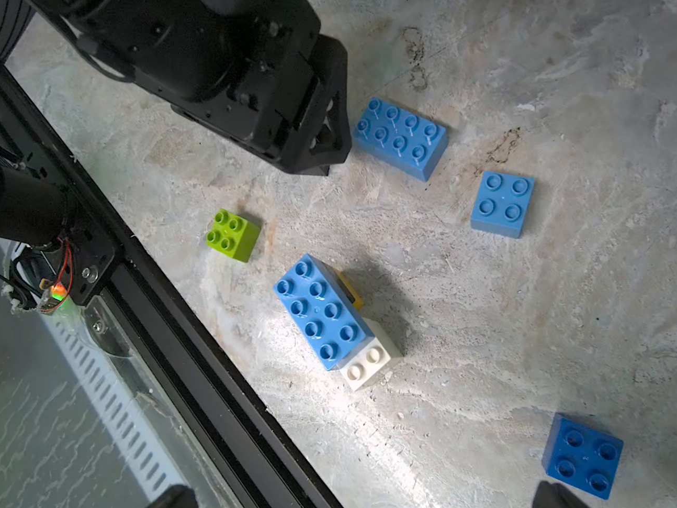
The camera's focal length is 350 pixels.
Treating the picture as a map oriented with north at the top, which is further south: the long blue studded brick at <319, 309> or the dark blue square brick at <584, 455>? the dark blue square brick
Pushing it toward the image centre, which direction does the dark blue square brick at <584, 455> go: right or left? left
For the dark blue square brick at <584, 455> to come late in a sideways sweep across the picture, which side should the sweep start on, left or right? left
